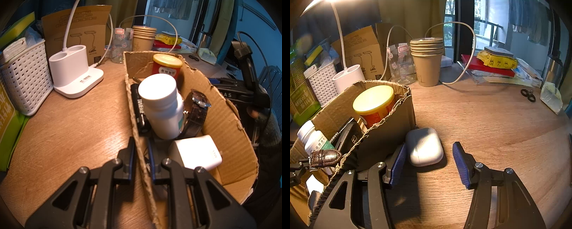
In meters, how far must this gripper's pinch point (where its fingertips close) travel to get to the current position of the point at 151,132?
0.027

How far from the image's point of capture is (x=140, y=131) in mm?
142

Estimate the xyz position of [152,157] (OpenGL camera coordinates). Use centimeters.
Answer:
(1.1, -3.7, -8.6)

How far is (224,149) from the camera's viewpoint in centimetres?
11.2

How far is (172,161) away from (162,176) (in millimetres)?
16

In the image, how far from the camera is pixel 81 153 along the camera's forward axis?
116 mm

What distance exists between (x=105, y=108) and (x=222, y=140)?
18.8 cm

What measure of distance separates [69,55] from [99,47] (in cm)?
11.0

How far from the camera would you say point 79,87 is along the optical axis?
0.585 feet

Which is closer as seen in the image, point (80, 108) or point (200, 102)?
point (200, 102)

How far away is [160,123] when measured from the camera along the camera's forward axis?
0.105 meters

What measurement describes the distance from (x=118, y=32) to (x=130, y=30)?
0.101 ft

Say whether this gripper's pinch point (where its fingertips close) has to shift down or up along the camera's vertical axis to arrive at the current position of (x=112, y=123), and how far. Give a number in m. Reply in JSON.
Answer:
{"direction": "up", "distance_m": 0.022}

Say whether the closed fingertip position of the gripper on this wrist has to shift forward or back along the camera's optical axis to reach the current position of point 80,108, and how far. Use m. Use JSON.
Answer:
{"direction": "forward", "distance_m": 0.032}

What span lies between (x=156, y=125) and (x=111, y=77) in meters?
0.175

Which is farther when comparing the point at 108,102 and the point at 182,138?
the point at 108,102

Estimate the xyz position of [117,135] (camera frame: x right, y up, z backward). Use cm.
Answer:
(-3.1, -2.9, -14.3)

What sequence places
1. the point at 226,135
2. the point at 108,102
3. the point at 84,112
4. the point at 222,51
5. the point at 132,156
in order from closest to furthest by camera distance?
the point at 132,156 → the point at 226,135 → the point at 84,112 → the point at 108,102 → the point at 222,51

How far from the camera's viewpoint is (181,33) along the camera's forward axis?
160.6 centimetres

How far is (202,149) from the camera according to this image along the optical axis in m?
0.106

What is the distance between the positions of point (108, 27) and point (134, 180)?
1.290ft

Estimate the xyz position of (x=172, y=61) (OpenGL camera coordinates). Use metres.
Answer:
(0.059, 0.096, -0.173)

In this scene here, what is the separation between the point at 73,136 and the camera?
0.129m

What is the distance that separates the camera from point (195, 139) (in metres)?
0.117

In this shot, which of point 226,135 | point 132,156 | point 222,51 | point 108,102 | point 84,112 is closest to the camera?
point 132,156

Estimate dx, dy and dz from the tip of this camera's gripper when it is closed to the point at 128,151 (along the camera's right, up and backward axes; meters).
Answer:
(-0.010, 0.000, 0.035)

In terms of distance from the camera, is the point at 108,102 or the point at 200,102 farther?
the point at 108,102
